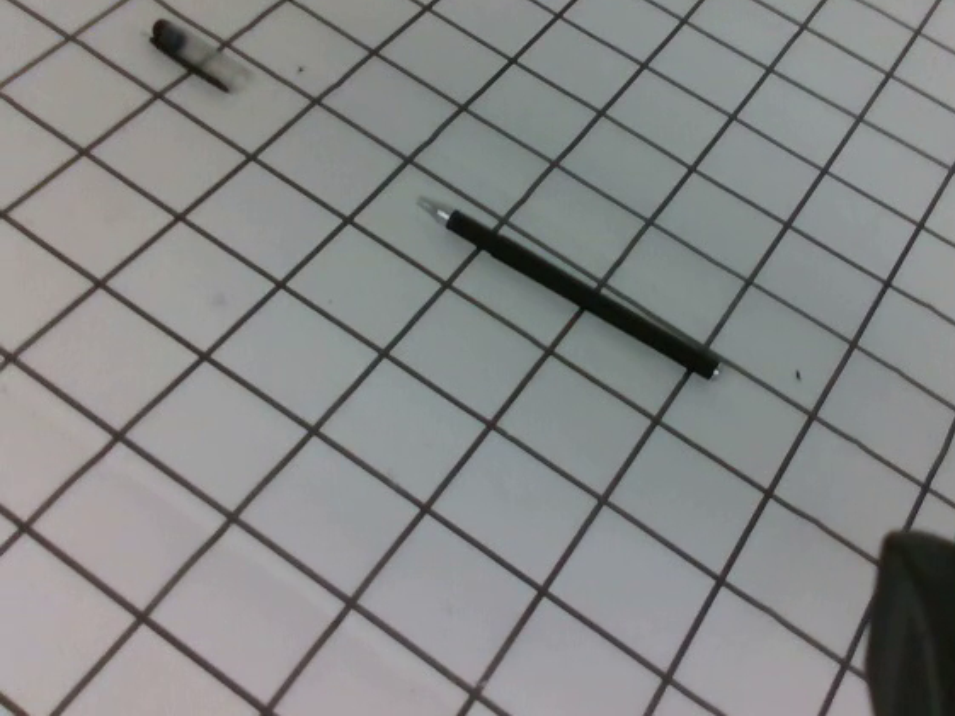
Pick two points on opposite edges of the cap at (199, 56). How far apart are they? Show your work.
Real size ≈ 4.6 cm
Edges: (151, 26), (243, 84)
Size in pixels = sqrt((243 - 151)^2 + (84 - 26)^2) = 109 px
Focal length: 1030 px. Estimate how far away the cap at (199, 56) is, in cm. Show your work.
Depth = focal length * real size / size in pixels = 1030 * 4.6 / 109 = 43.5 cm
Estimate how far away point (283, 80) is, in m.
0.45
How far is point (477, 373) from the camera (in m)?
0.40
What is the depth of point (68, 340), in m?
0.38
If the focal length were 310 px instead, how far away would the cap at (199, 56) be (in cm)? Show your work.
Depth = focal length * real size / size in pixels = 310 * 4.6 / 109 = 13.1 cm
